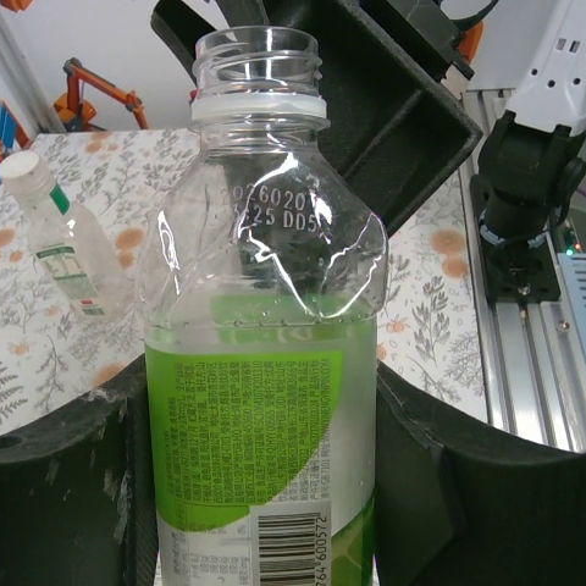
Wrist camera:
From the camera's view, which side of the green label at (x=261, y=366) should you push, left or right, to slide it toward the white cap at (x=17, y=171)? Right
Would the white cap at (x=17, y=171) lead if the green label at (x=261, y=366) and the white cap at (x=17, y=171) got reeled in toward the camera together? No
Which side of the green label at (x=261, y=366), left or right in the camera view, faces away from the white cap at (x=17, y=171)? Right
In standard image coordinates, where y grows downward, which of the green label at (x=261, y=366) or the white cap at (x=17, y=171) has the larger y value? The green label
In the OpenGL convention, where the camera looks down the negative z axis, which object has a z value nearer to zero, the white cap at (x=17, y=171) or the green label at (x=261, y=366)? The green label
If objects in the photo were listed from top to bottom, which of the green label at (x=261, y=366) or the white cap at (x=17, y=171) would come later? The green label
